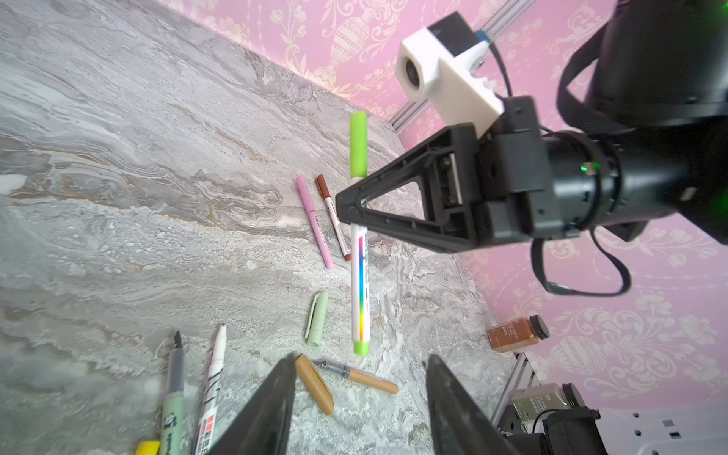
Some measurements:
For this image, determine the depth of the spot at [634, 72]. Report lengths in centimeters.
Approx. 12.6 centimeters.
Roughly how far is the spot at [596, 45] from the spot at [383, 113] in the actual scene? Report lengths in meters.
Approx. 0.698 meters.
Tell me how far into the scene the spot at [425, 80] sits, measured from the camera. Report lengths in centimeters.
Approx. 16.9 centimeters.
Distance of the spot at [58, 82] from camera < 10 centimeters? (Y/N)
N.
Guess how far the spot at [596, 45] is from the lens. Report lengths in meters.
Approx. 0.152 meters.
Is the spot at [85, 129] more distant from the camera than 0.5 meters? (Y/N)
N.
